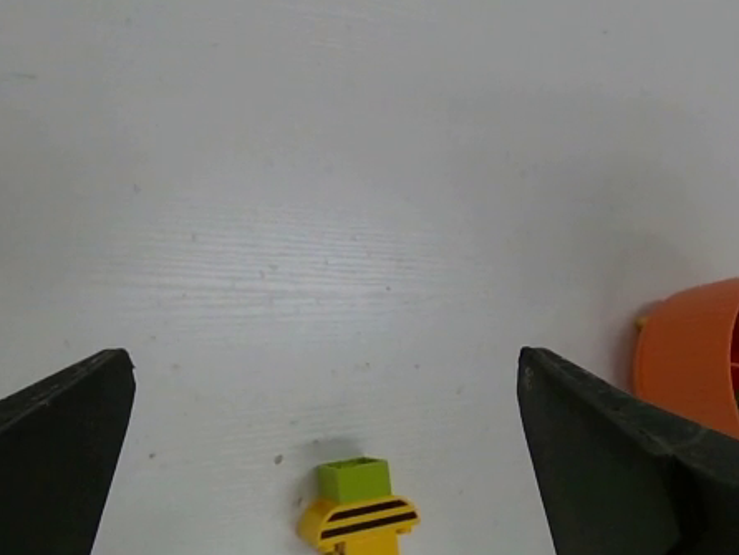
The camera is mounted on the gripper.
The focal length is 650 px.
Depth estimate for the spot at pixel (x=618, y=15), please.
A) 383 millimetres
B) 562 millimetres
B
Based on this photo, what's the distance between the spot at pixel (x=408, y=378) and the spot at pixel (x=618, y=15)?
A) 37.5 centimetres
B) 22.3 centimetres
A
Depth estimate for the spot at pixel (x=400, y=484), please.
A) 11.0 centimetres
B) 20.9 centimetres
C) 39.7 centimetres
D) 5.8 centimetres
C
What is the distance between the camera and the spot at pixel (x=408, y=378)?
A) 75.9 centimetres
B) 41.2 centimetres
B
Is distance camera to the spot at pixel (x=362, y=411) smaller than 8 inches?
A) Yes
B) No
B
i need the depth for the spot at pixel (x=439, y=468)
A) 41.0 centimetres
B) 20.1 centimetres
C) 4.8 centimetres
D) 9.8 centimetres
A
